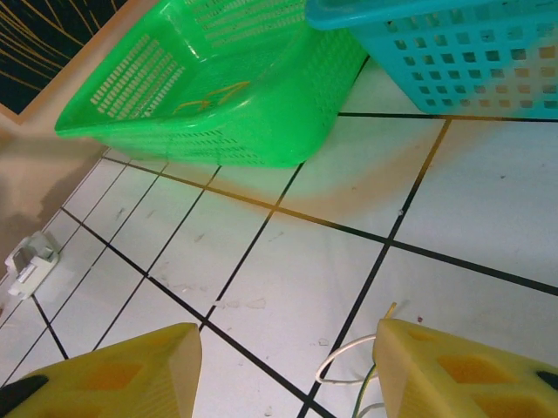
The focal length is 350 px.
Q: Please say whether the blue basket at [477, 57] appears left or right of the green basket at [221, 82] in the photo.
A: Right.
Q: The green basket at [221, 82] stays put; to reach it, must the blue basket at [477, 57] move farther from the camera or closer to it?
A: Farther.
